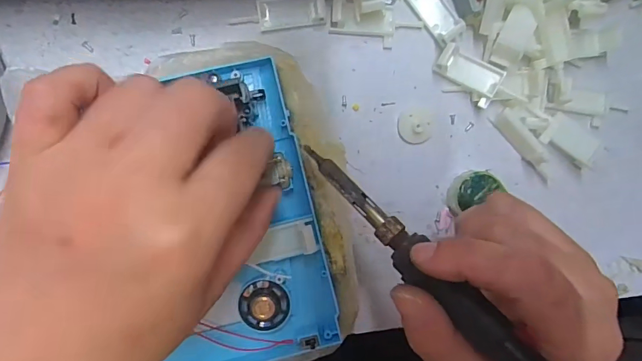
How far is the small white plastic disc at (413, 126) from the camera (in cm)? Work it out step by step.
Edges: (415, 107), (415, 144)
True size ≈ 2.4 cm
Size in the image = 144 − 107 = 37 px
Focal length ≈ 420 px
Distance = focal length × true size ÷ size in the image = 420 × 2.4 ÷ 37 = 27.2 cm
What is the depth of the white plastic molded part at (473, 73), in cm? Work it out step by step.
Edges: (440, 54), (497, 88)
True size ≈ 4.2 cm
Size in the image = √((497 − 440)² + (88 − 54)²) = 66 px
Distance = focal length × true size ÷ size in the image = 420 × 4.2 ÷ 66 = 26.7 cm
